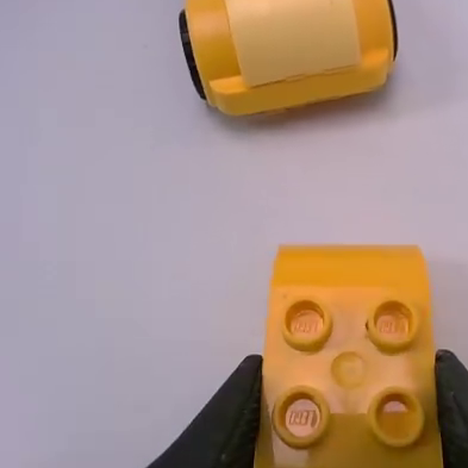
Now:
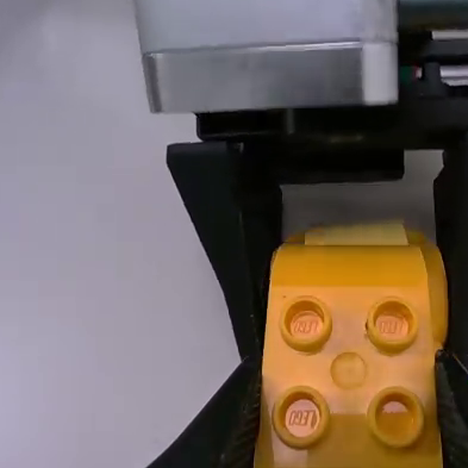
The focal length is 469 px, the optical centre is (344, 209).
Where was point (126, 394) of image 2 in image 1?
[17, 94]
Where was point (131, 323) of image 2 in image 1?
[9, 48]
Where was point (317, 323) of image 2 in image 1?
moved
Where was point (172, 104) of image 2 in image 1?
moved
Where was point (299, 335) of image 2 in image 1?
moved
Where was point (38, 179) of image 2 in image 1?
out of view
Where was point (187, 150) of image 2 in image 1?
moved
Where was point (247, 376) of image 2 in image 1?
on the gripper
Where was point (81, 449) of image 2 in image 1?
out of view
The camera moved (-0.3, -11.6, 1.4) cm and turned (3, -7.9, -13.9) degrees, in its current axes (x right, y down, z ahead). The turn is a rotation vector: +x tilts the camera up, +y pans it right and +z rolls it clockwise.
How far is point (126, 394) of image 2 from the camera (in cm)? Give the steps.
Same point in image 1: (17, 94)
Lens distortion: too large to triangulate
Depth by eye ≈ 15.7 cm
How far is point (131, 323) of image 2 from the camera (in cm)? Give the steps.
Same point in image 1: (9, 48)
Lens distortion: too large to triangulate
Depth by eye ≈ 17.1 cm
